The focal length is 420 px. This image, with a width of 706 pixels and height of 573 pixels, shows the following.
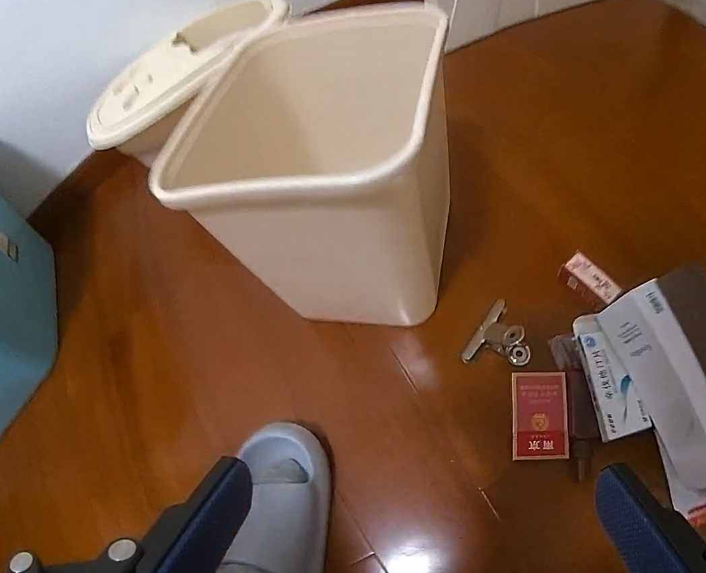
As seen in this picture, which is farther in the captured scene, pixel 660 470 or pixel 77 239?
pixel 77 239

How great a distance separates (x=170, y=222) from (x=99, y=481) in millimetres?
431

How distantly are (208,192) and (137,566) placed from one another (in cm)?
22.5

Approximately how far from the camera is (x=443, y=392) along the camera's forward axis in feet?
1.40

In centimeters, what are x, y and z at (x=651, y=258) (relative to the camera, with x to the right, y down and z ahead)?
(37.1, -4.7, 42.8)

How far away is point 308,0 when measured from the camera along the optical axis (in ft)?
2.33

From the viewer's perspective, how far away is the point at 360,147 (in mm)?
450

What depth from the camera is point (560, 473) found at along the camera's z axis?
0.36 meters

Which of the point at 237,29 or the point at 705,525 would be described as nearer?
the point at 705,525

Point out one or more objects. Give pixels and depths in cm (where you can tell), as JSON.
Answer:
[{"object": "round cream lid", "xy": [178, 85], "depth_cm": 47.0}, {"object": "cream trash bin", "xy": [320, 172]}, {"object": "white box", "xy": [670, 361]}]

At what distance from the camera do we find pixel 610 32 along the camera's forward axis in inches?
25.53

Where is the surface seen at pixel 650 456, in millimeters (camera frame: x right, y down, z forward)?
(309, 174, 327)

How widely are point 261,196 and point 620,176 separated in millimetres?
506

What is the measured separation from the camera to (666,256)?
0.42 m

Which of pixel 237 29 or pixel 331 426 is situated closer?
pixel 331 426

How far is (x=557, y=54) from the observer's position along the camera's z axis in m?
0.64

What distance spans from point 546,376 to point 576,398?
39 millimetres

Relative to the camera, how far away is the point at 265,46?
0.34 m
